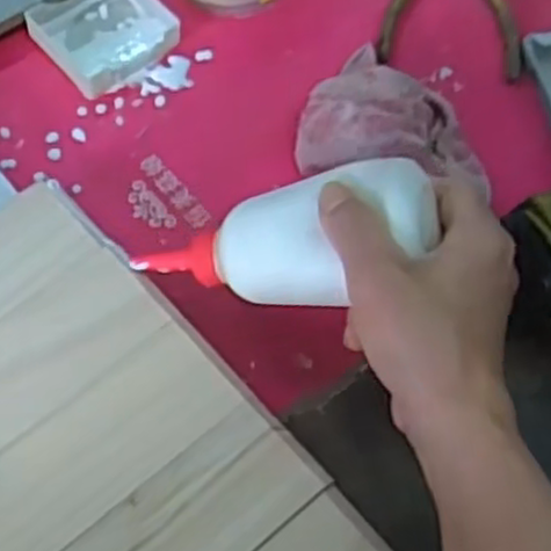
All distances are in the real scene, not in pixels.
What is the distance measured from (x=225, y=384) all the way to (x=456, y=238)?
133 mm

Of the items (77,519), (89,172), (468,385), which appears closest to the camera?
(468,385)

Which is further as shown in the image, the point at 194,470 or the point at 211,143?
the point at 211,143

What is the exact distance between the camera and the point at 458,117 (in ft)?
1.79

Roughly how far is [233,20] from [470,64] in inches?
6.10

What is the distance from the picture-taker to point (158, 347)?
0.43 m

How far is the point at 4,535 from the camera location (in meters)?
0.38

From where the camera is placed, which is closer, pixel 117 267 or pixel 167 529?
pixel 167 529

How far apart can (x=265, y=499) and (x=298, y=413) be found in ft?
0.21

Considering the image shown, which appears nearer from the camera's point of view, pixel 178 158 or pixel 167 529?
pixel 167 529

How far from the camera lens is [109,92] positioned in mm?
541

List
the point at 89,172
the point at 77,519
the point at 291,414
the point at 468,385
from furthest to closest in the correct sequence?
the point at 89,172, the point at 291,414, the point at 77,519, the point at 468,385

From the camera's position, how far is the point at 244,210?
0.42 metres

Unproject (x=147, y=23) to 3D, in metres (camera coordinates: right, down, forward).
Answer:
(-0.084, -0.165, 0.566)

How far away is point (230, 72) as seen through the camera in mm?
556

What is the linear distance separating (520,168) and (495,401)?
0.673 feet

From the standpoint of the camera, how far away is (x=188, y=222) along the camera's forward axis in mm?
501

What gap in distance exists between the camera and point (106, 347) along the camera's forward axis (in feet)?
1.42

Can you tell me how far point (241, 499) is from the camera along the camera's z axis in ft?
1.31

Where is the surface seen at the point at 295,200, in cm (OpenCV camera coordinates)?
(0.9, -3.6, 41.1)

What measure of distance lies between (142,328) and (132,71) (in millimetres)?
192

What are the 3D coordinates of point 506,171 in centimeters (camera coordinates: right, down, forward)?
(13.3, -6.0, 51.5)

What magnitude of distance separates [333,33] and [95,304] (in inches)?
9.84
